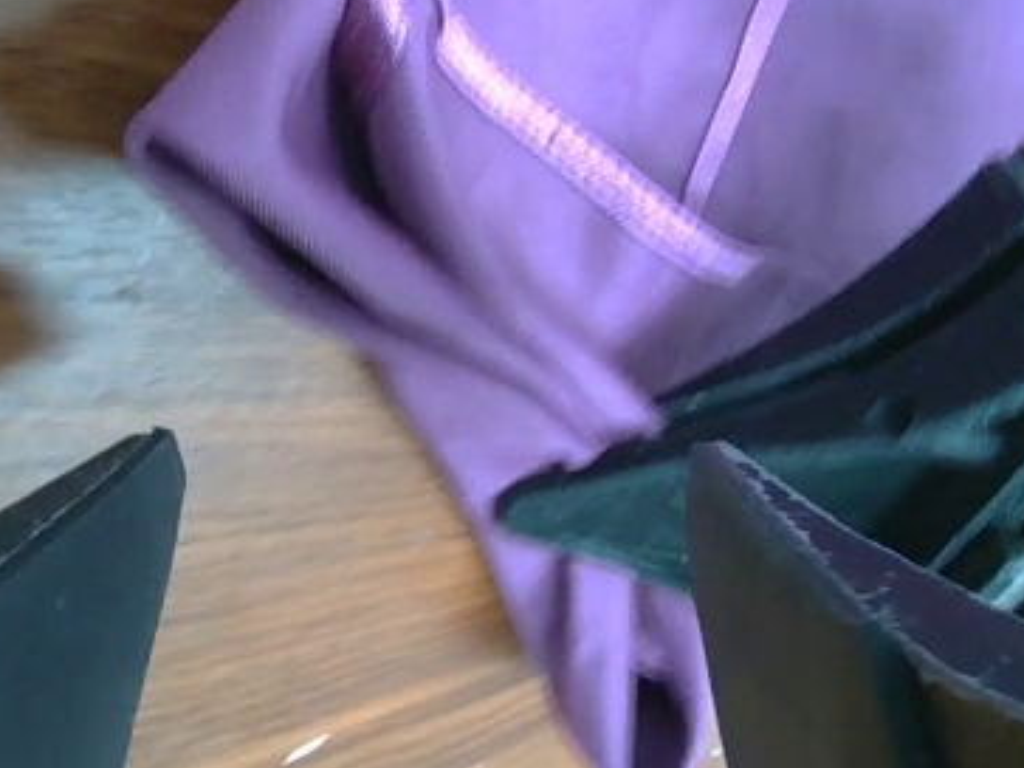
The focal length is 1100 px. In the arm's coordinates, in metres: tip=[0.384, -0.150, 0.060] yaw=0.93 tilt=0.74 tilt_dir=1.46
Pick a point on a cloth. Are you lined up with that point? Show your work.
Cloth: at (655, 32)
Going straight down, the gripper lands at: (254, 316)
Error right in the image ≈ 0.089 m
Error up in the image ≈ 0.033 m
Image right, in the arm's axes = (cos(yaw), sin(yaw)) = (cos(0.93), sin(0.93)) = (0.598, 0.802)
Image up, in the arm's axes = (-sin(yaw), cos(yaw)) = (-0.802, 0.598)
Move = error right × image right + error up × image up = 0.089 × (0.598, 0.802) + 0.033 × (-0.802, 0.598) = (0.027, 0.091) m
New position = tip + move = (0.384, -0.150) + (0.027, 0.091) = (0.411, -0.059) m
Distance to move = √(0.027² + 0.091²) = 0.095 m
Lined up (within 0.02 m)? 0.095 ≥ 0.02, so no
